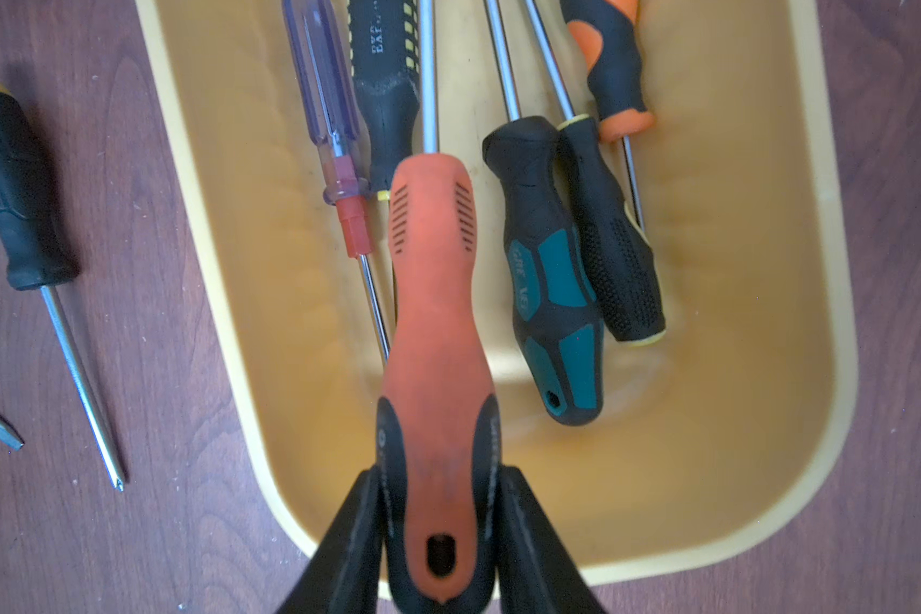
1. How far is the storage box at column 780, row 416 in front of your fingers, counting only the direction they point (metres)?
about 0.016 metres
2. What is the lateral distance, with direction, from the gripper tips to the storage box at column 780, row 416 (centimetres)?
9.7 centimetres right
